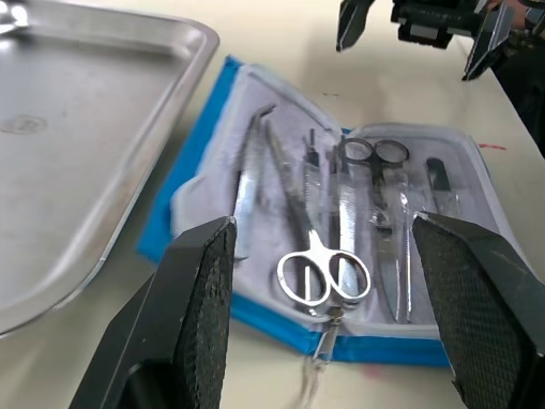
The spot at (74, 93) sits 30.3 centimeters from the camera.
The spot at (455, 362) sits 7.9 centimeters from the camera.
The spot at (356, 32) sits 26.8 centimeters from the camera.
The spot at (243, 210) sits 19.8 centimeters from the camera.
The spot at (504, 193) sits 25.6 centimeters from the camera.
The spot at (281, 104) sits 26.2 centimeters from the camera.
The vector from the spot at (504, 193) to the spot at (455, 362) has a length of 21.2 centimeters.
